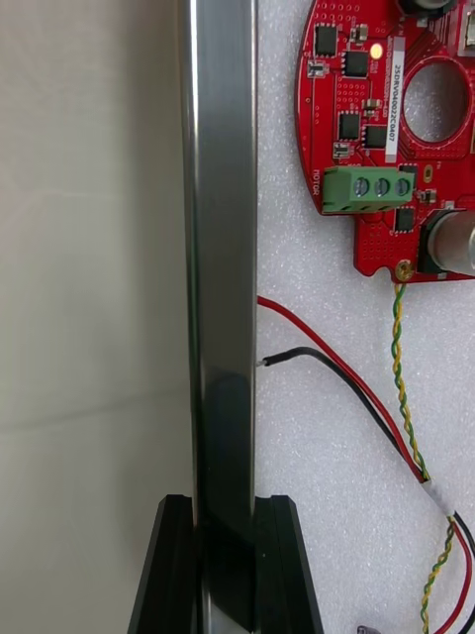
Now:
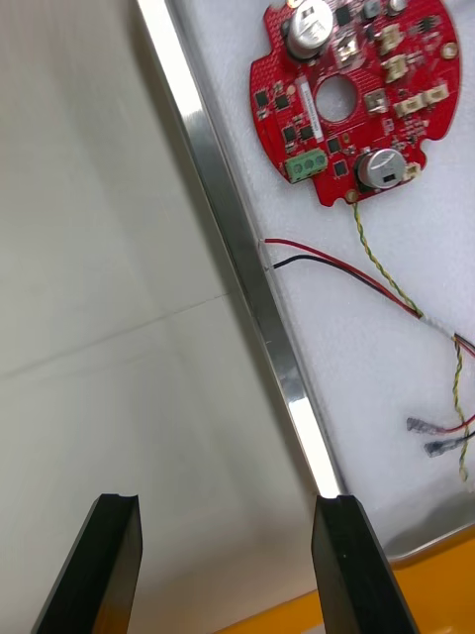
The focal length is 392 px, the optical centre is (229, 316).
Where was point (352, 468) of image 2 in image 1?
out of view
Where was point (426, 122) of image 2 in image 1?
out of view
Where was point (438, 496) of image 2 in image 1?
out of view
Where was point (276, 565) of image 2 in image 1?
out of view
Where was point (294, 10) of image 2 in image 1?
out of view
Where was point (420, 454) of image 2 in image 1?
out of view
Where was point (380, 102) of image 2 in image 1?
out of view
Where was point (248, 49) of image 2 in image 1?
out of view
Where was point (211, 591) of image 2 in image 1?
out of view
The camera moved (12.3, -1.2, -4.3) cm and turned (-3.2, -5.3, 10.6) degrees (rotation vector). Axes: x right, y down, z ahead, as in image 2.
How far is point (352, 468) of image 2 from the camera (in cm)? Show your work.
Same point in image 1: out of view, so can't triangulate
Depth ≈ 24.3 cm
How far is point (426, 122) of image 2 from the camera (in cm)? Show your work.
Same point in image 1: out of view, so can't triangulate
Depth ≈ 17.3 cm
